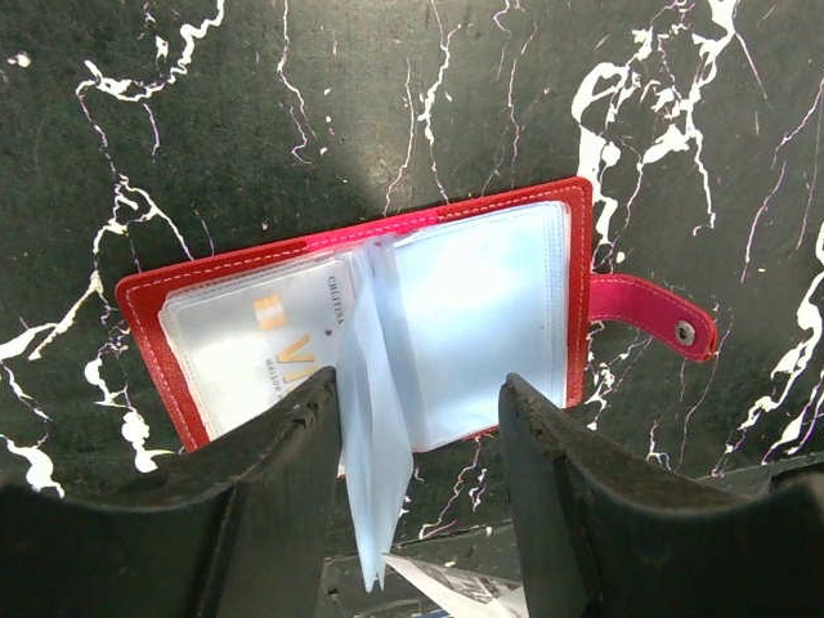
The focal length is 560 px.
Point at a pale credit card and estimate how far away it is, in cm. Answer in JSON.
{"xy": [254, 327], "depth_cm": 17.6}
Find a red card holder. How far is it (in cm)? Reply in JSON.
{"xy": [607, 296], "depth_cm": 22.4}
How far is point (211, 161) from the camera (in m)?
0.158
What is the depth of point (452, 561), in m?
0.292
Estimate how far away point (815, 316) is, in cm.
27.8
